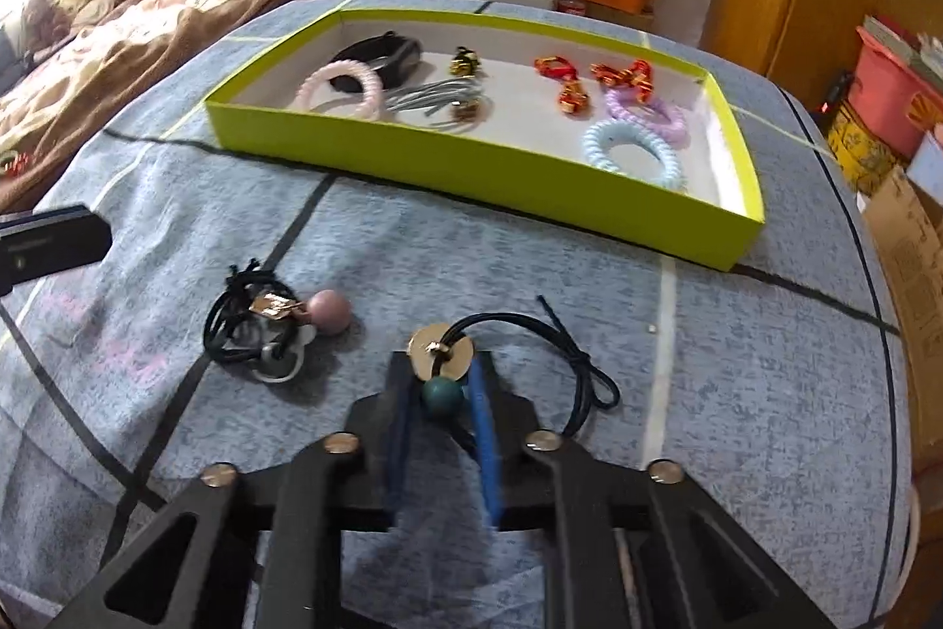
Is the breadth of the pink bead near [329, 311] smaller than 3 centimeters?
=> yes
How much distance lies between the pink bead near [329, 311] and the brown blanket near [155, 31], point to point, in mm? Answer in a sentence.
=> A straight line from the pink bead near [329, 311] to the brown blanket near [155, 31] would be 1017 millimeters long.
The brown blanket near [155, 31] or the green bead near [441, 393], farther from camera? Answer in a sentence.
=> In terms of distance to the camera, between the brown blanket near [155, 31] and the green bead near [441, 393] the larger belongs to the brown blanket.
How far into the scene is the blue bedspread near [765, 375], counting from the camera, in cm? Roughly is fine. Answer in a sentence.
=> The depth of the blue bedspread near [765, 375] is 11 centimeters.
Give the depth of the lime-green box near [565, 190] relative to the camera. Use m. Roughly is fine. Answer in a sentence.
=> In camera coordinates, the lime-green box near [565, 190] has a depth of 0.15 meters.
